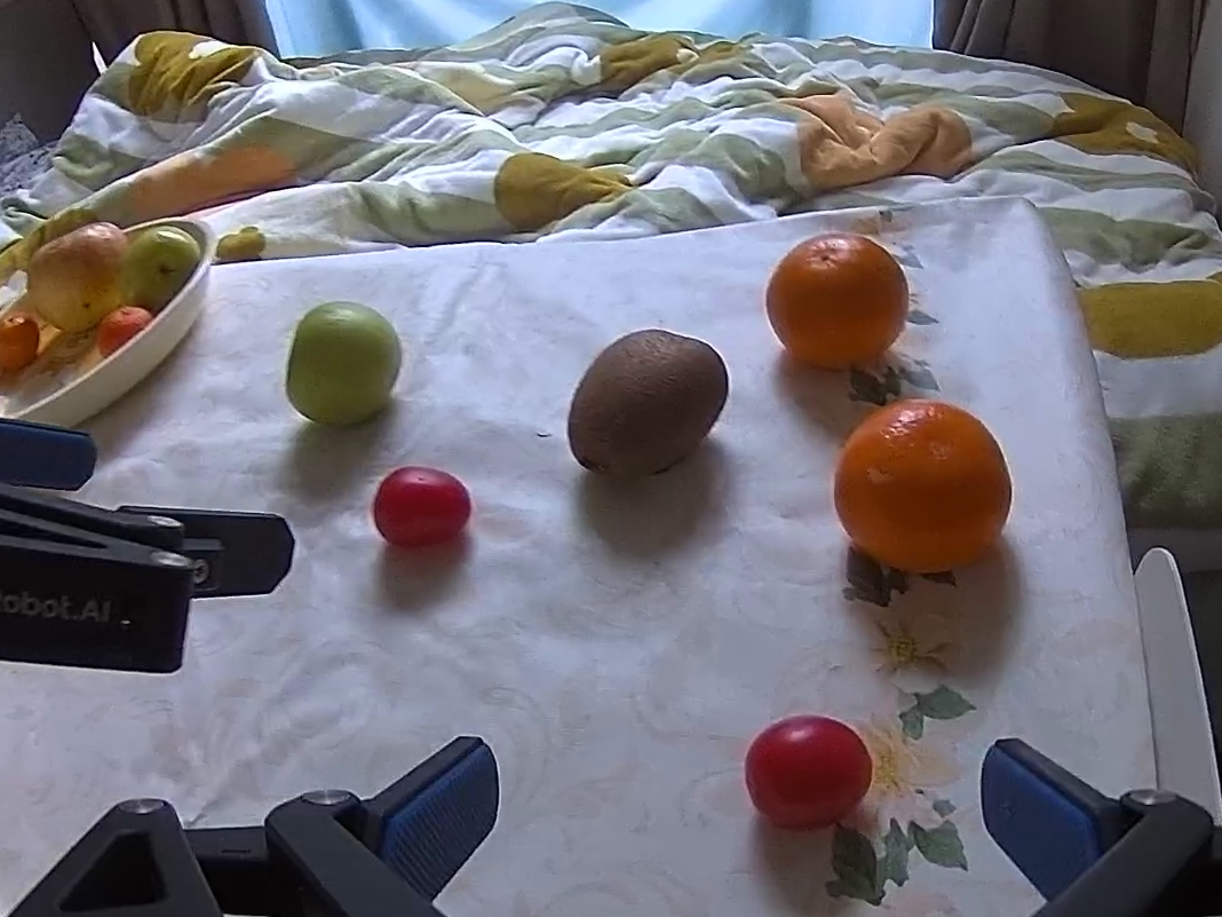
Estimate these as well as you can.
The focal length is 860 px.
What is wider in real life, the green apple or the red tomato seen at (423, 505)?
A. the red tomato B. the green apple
B.
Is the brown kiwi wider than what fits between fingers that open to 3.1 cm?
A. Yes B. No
A.
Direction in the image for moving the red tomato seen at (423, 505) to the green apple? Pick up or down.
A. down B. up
B.
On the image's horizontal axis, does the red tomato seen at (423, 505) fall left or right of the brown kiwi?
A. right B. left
B.
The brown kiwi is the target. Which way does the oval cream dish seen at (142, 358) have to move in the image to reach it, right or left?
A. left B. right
B.
